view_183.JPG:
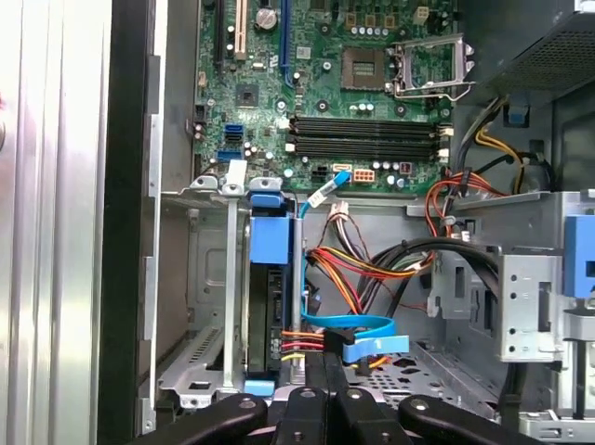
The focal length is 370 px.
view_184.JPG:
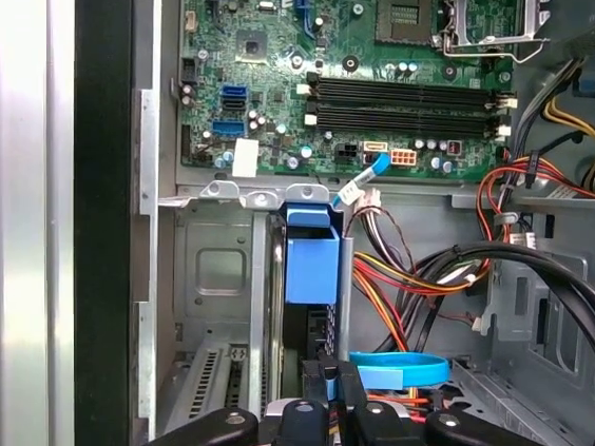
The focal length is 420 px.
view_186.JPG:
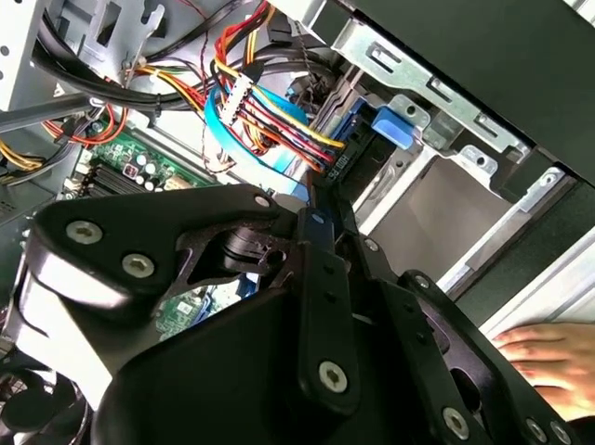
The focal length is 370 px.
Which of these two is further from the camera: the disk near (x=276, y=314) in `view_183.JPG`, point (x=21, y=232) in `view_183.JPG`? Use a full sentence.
Between the disk near (x=276, y=314) in `view_183.JPG` and point (x=21, y=232) in `view_183.JPG`, the greater distance from the camera belongs to point (x=21, y=232) in `view_183.JPG`.
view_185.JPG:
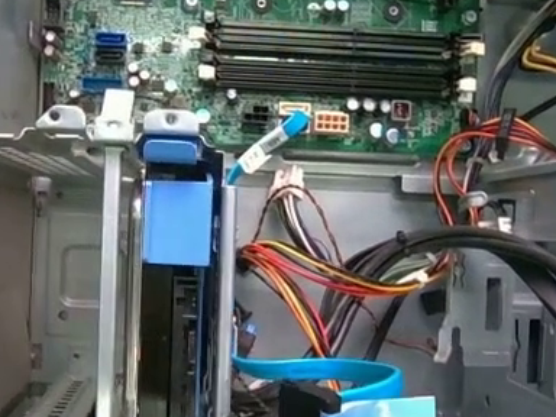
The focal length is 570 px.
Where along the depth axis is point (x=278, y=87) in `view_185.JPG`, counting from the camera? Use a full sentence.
From the lens, point (x=278, y=87) in `view_185.JPG` is about 32.0 cm away.
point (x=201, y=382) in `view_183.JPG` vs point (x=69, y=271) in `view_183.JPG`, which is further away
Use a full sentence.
Depth comparison of point (x=201, y=382) in `view_183.JPG` and point (x=69, y=271) in `view_183.JPG`: the farther is point (x=69, y=271) in `view_183.JPG`.
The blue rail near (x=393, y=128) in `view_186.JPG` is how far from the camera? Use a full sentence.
Seen from the camera, the blue rail near (x=393, y=128) in `view_186.JPG` lies at a depth of 14.1 cm.
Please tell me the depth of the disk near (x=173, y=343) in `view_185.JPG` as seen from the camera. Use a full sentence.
The disk near (x=173, y=343) in `view_185.JPG` has a depth from the camera of 17.9 cm.
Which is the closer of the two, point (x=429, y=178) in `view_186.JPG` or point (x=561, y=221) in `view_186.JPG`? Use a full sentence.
Between point (x=429, y=178) in `view_186.JPG` and point (x=561, y=221) in `view_186.JPG`, the one closer to the camera is point (x=561, y=221) in `view_186.JPG`.
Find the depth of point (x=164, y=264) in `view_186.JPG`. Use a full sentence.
Point (x=164, y=264) in `view_186.JPG` has a depth from the camera of 7.4 cm.
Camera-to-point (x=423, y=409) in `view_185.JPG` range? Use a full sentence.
The distance from the camera to point (x=423, y=409) in `view_185.JPG` is 15.0 cm.
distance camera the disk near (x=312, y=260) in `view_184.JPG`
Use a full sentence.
The range from the camera to the disk near (x=312, y=260) in `view_184.JPG` is 16.7 cm.
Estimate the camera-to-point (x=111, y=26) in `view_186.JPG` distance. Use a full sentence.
The camera sees point (x=111, y=26) in `view_186.JPG` at a depth of 22.4 cm.
